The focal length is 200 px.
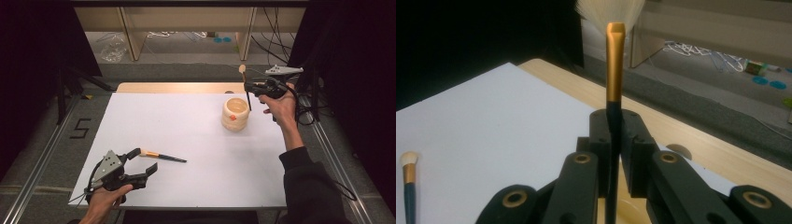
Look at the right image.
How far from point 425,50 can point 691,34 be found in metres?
1.529

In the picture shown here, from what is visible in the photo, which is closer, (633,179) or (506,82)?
(633,179)

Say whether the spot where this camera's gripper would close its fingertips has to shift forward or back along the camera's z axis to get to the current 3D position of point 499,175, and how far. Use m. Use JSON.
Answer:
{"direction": "forward", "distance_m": 0.221}

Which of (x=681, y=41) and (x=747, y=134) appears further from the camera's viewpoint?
(x=681, y=41)

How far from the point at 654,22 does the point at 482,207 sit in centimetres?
164.5

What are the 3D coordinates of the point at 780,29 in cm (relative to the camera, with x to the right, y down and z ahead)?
(104.0, -46.0, 112.7)

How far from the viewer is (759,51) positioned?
49.11 inches

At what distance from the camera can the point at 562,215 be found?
46 mm

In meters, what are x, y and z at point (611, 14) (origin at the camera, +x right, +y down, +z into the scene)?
(0.008, -0.043, 0.090)

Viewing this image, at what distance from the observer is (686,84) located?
5.628 ft

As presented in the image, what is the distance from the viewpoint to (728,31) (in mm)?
1300

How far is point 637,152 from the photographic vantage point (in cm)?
7.5

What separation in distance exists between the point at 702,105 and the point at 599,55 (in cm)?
114.7

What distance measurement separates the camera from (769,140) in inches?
49.35

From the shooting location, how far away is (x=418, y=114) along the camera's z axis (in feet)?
1.512

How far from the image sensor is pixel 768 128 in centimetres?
131.7

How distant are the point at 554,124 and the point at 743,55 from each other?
144.5 cm

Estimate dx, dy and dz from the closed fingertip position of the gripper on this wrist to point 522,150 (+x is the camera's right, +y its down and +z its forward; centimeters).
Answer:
(-13.9, 6.3, 26.0)

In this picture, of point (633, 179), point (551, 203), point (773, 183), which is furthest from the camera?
point (773, 183)

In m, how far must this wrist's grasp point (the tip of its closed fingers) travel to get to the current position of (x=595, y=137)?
0.035

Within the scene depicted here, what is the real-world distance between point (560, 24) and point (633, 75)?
860 millimetres

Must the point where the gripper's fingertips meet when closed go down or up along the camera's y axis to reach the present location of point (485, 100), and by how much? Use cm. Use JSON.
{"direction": "up", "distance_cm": 3.5}

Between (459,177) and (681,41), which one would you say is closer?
(459,177)

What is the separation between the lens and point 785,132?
1288mm

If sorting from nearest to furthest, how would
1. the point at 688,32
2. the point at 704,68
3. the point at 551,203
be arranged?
1. the point at 551,203
2. the point at 688,32
3. the point at 704,68

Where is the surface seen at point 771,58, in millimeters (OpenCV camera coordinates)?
(1080, -325, 1221)

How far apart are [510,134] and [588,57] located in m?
1.852
